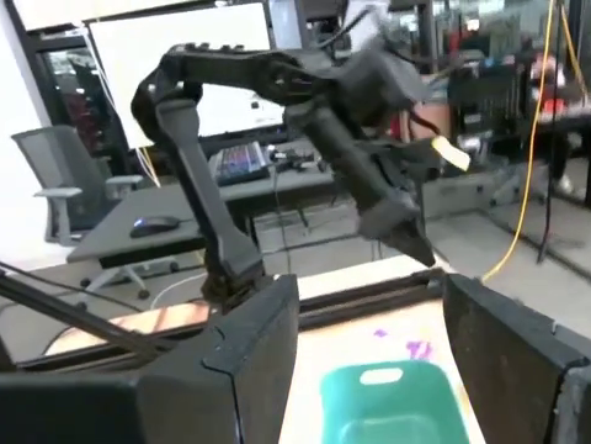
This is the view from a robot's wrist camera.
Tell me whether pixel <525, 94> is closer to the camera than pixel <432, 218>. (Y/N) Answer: Y
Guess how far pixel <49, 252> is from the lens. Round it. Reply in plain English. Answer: The camera is 3.3 m from pixel <49, 252>.
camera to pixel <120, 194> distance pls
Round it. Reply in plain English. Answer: Close to 3.1 m.
